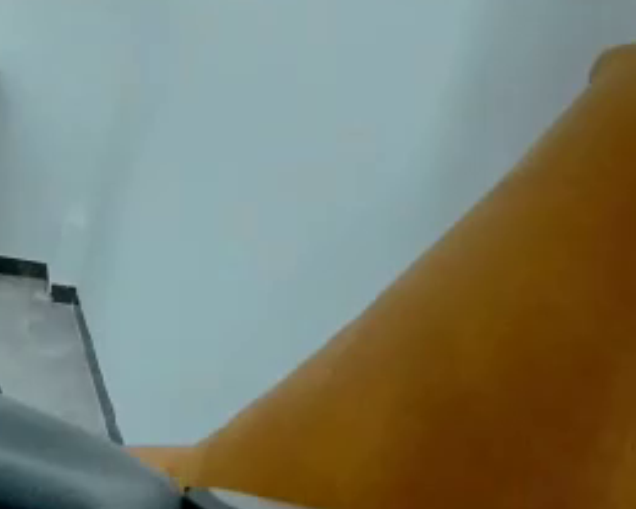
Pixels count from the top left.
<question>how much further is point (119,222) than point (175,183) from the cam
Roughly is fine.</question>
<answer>Around 31 centimetres</answer>
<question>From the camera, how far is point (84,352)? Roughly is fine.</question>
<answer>Around 133 centimetres</answer>
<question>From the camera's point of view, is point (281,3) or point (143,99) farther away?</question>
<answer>Point (143,99)</answer>
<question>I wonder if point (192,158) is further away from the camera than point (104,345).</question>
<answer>No</answer>
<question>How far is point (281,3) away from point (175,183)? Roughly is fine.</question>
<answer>Around 44 centimetres</answer>
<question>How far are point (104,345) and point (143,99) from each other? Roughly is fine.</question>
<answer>Around 88 centimetres</answer>
